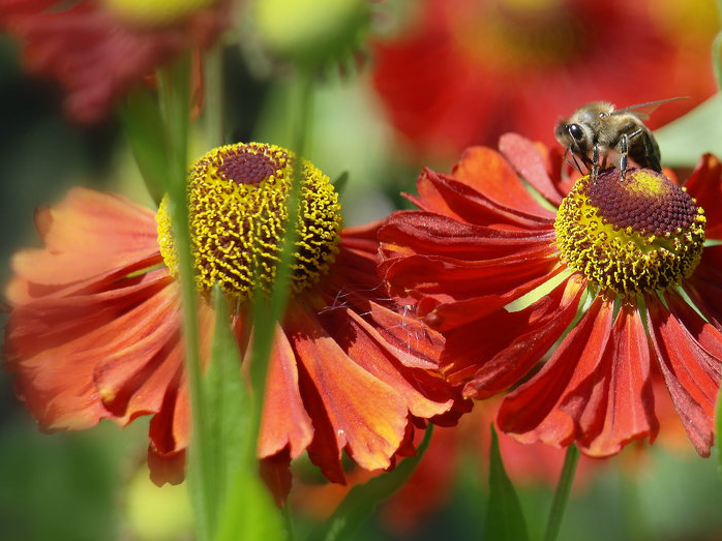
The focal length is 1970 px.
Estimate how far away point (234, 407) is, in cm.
17.9
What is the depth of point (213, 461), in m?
0.177
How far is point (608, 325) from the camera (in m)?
0.207
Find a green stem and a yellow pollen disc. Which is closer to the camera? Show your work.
Green stem: at (187, 290), depth: about 16.8 cm
Yellow pollen disc: at (253, 218), depth: about 20.2 cm
Depths: 16.8 < 20.2
Closer to the camera: green stem
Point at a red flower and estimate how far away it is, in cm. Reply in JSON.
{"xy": [604, 297], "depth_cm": 21.0}
